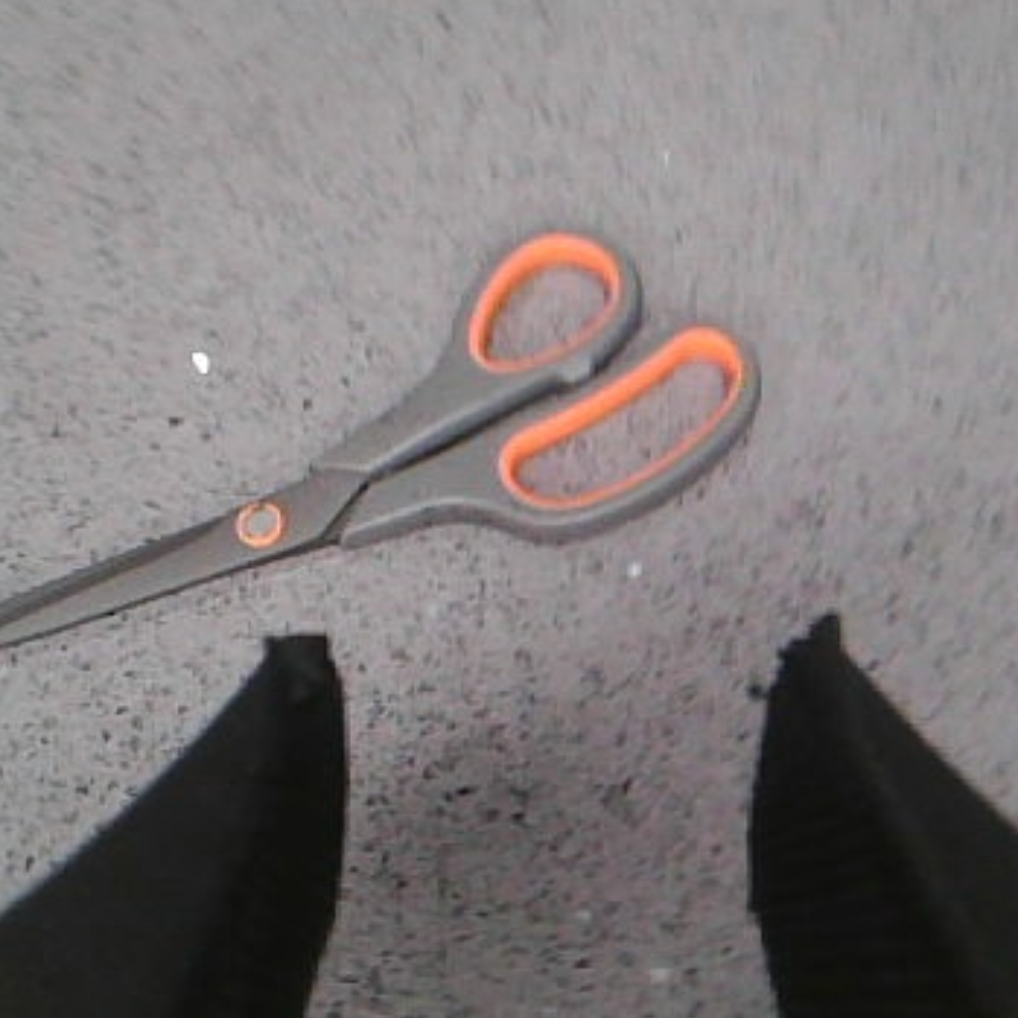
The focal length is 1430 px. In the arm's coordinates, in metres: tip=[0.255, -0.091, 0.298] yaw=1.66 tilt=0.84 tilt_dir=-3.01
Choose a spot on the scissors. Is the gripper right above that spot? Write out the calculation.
Scissors: at (444, 459)
Where the gripper would land: (564, 946)
Error right in the image ≈ -0.029 m
Error up in the image ≈ 0.101 m
Image right, in the arm's axes = (cos(yaw), sin(yaw)) = (cos(1.66), sin(1.66)) = (-0.089, 0.996)
Image up, in the arm's axes = (-sin(yaw), cos(yaw)) = (-0.996, -0.089)
Move = error right × image right + error up × image up = -0.029 × (-0.089, 0.996) + 0.101 × (-0.996, -0.089) = (-0.098, -0.038) m
Target = tip + move = (0.255, -0.091) + (-0.098, -0.038) = (0.157, -0.129) m
Distance to move = √((-0.098)² + (-0.038)²) = 0.105 m
Lined up (within 0.02 m)? 0.105 ≥ 0.02, so no
